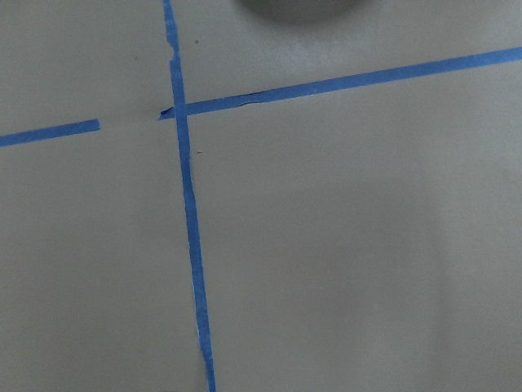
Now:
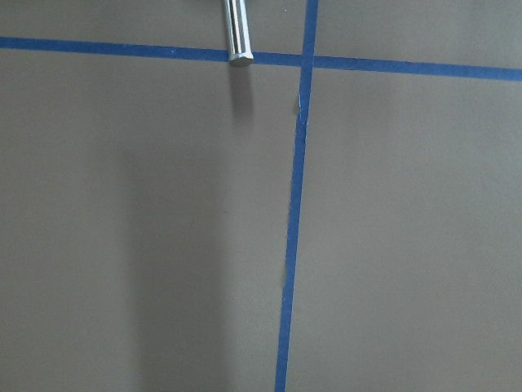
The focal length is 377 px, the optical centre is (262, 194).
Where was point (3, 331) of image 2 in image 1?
out of view
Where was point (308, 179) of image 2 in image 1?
out of view
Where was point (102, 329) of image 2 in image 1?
out of view
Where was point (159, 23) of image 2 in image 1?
[505, 27]
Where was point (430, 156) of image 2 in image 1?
out of view
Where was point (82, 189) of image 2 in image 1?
[457, 228]
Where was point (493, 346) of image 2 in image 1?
out of view
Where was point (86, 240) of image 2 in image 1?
[474, 290]
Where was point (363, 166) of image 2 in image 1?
out of view
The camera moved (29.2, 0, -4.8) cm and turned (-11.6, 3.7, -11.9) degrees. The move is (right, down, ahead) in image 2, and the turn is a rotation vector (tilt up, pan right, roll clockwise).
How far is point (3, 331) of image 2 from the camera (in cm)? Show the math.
In image 1: out of view, so can't triangulate
Depth by eye: about 36.2 cm
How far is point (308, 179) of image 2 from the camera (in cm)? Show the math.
In image 1: out of view, so can't triangulate
Depth by eye: about 33.7 cm
